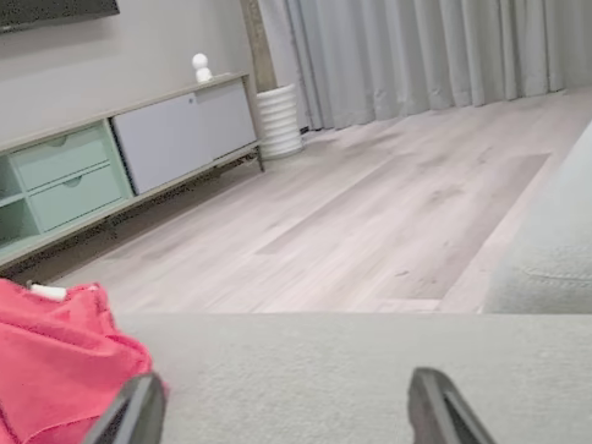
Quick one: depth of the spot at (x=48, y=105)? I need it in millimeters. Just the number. 2623
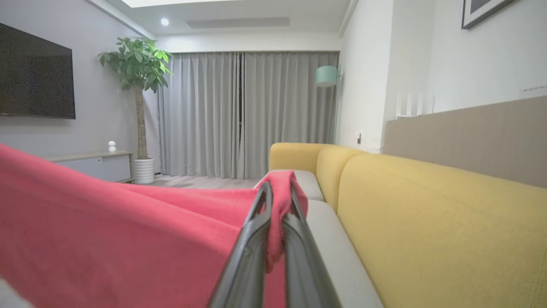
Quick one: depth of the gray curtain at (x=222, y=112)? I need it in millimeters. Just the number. 3491
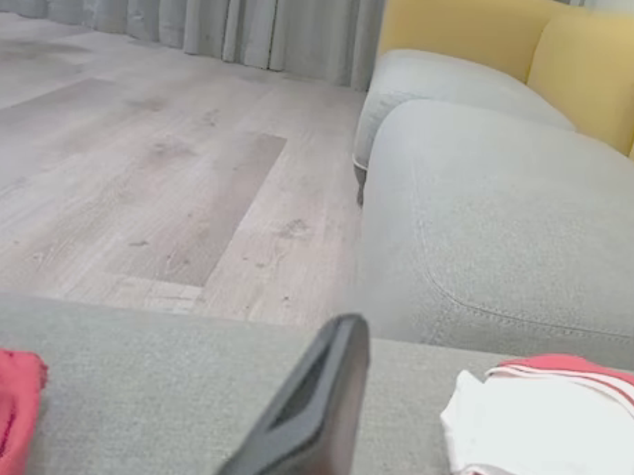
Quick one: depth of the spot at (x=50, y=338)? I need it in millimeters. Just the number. 376
